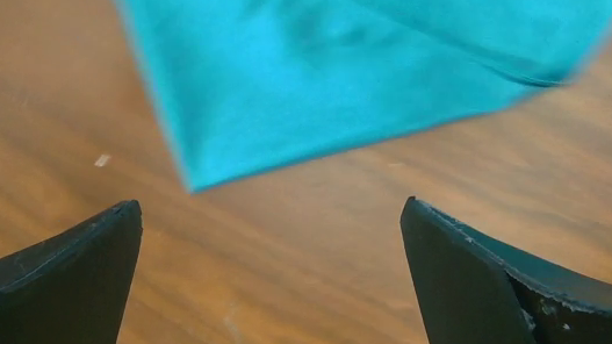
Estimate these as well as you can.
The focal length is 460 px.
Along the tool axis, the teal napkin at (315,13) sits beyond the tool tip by 14.9 centimeters.
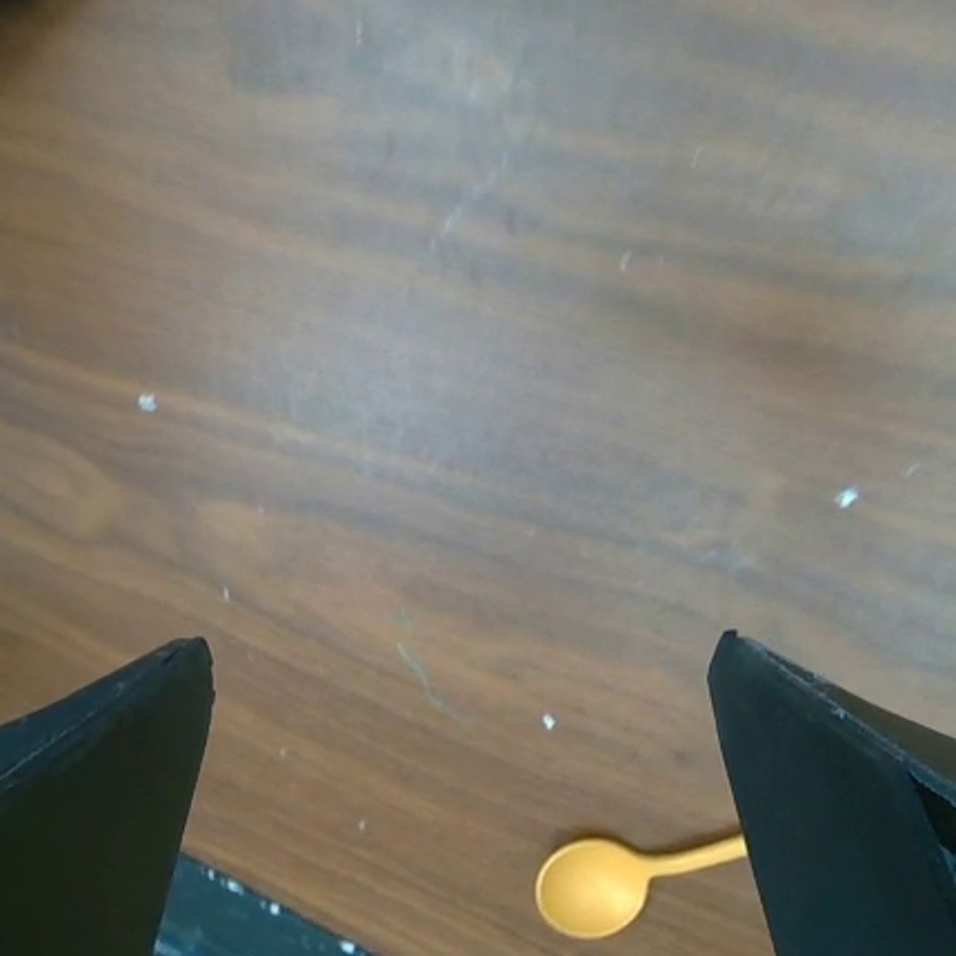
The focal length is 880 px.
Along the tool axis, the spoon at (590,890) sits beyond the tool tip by 3.8 centimeters.
